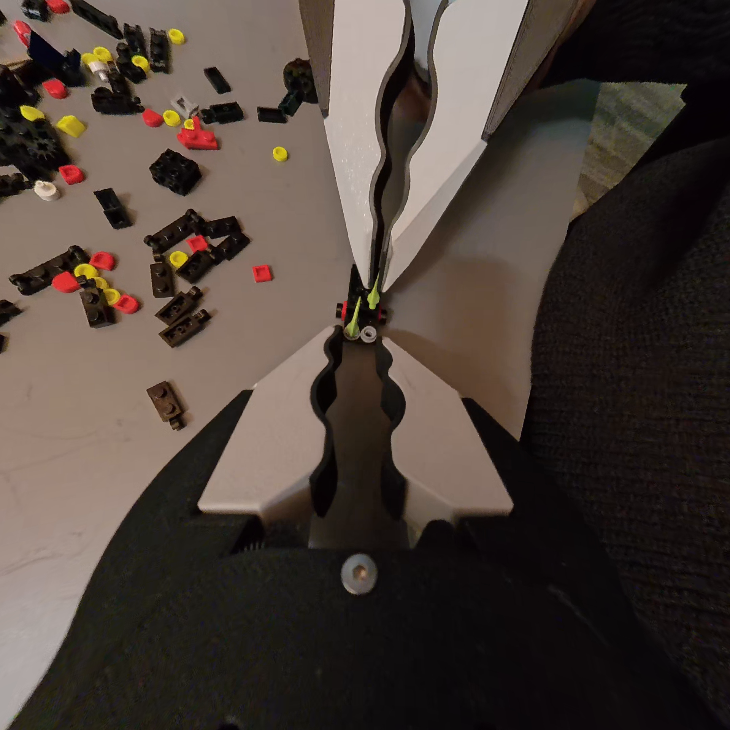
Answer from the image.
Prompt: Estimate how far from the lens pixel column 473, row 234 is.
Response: Depth: 19.9 cm.

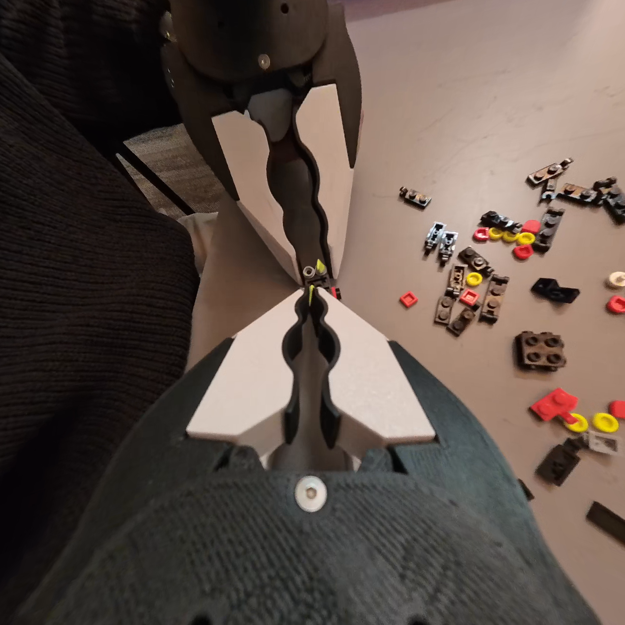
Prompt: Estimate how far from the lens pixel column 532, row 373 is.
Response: Depth: 13.5 cm.

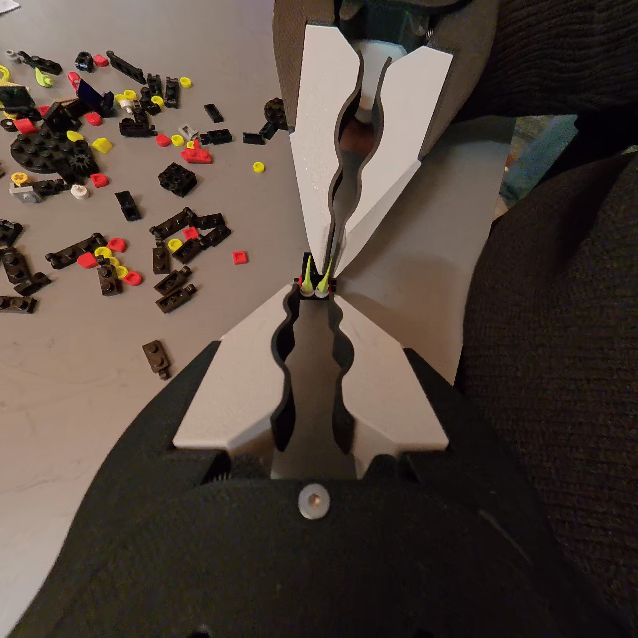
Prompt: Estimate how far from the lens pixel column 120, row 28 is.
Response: Depth: 21.7 cm.

